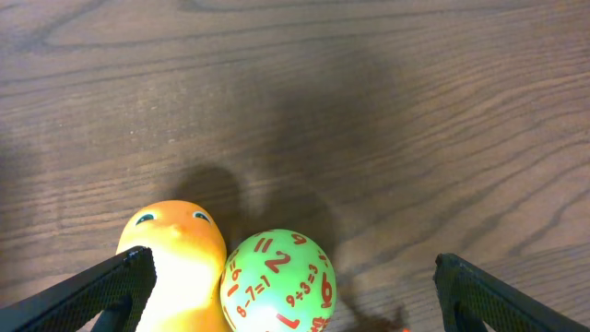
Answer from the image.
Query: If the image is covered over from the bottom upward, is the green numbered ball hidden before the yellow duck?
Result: Yes.
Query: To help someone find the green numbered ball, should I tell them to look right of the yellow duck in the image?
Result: Yes.
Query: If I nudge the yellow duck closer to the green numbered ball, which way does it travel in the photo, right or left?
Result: Right.
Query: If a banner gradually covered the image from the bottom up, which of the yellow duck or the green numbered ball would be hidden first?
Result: The green numbered ball.
